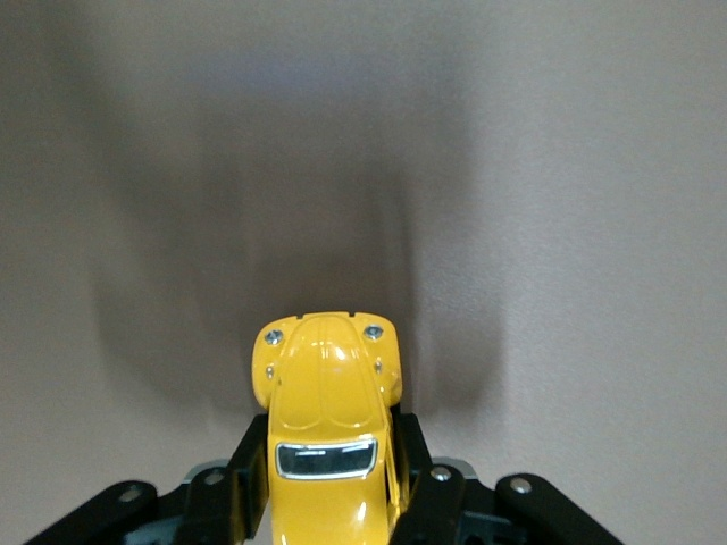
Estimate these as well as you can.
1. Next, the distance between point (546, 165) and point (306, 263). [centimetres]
8.5 cm.
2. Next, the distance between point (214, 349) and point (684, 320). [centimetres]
16.4 cm.
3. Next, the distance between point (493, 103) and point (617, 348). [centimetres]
9.2 cm.
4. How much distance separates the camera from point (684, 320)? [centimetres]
14.6 cm.
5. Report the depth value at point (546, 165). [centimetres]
14.0 cm.
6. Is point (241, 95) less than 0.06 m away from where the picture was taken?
No.
